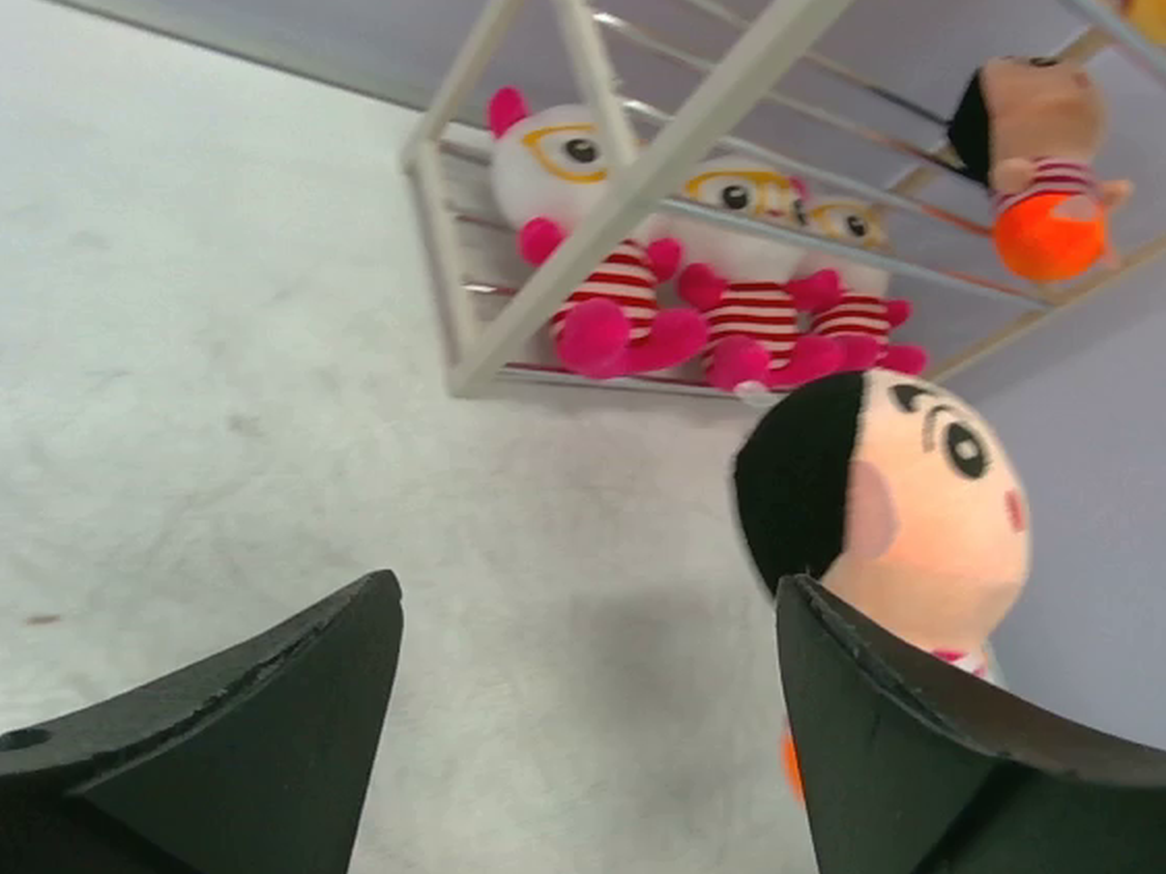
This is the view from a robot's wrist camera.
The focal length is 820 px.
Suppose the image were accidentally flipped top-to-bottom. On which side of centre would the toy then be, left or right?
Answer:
Right.
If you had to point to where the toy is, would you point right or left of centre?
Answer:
Right.
